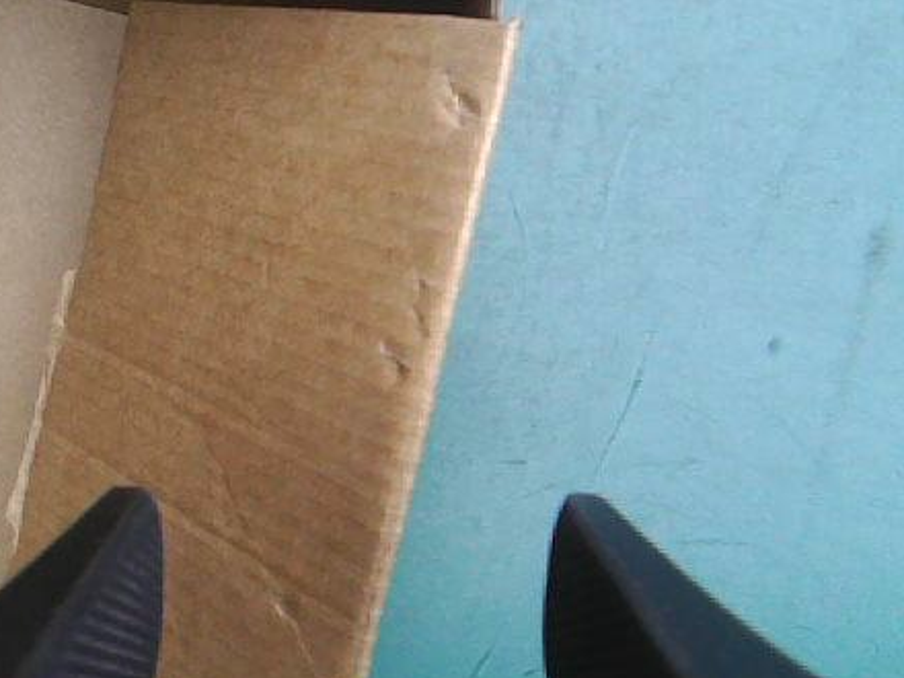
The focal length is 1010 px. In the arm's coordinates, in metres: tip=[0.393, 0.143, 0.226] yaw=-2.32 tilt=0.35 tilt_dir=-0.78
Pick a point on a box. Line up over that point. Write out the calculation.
Box: at (40, 247)
Where the gripper would land: (349, 498)
Error right in the image ≈ -0.077 m
Error up in the image ≈ 0.042 m
Image right, in the arm's axes = (cos(yaw), sin(yaw)) = (cos(-2.32), sin(-2.32)) = (-0.681, -0.732)
Image up, in the arm's axes = (-sin(yaw), cos(yaw)) = (0.732, -0.681)
Move = error right * image right + error up * image up = -0.077 * (-0.681, -0.732) + 0.042 * (0.732, -0.681) = (0.083, 0.028) m
Target = tip + move = (0.393, 0.143) + (0.083, 0.028) = (0.476, 0.171) m
Length of the move = sqrt(0.083^2 + 0.028^2) = 0.088 m
Already lined up (within 0.02 m)? 0.088 >= 0.02, so no
